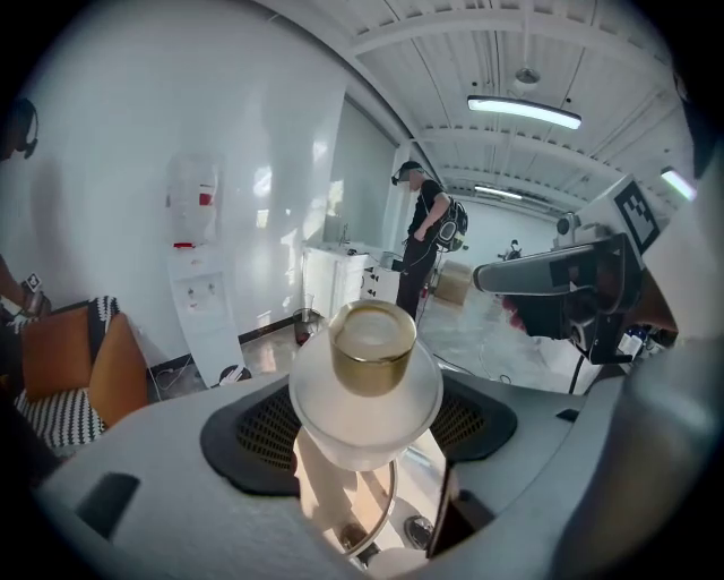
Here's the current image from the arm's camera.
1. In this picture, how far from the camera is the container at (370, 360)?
around 6.0 centimetres
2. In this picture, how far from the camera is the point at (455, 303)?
around 291.4 centimetres
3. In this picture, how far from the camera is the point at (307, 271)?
around 154.7 centimetres
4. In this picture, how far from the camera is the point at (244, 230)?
around 102.8 centimetres
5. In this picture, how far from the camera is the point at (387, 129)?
around 203.6 centimetres
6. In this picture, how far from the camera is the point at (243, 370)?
around 38.2 centimetres
